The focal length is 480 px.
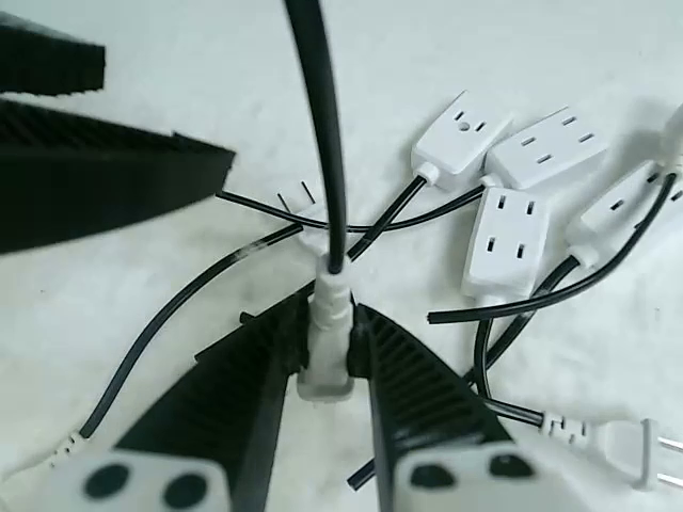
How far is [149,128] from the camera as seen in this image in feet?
0.953

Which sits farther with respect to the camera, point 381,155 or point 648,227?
point 381,155

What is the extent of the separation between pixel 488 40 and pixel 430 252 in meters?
0.151

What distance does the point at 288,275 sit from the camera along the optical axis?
0.746 feet

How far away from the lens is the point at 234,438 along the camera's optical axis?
84mm

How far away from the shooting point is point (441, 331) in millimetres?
208

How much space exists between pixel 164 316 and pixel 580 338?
0.581 feet

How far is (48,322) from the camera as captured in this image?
226mm

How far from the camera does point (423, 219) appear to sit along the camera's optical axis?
228 mm

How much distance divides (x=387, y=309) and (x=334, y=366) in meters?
0.088

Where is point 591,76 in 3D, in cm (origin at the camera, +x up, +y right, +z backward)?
(9.6, 14.2, -27.0)

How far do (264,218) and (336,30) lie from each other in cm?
14.7

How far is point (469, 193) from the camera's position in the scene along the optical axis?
0.761 feet

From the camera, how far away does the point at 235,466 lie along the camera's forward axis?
7.8 cm

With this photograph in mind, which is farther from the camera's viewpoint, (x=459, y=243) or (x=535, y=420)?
(x=459, y=243)

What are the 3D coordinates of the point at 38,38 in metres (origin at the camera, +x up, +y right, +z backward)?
(0.047, -0.066, -0.108)

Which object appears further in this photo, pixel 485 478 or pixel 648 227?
pixel 648 227
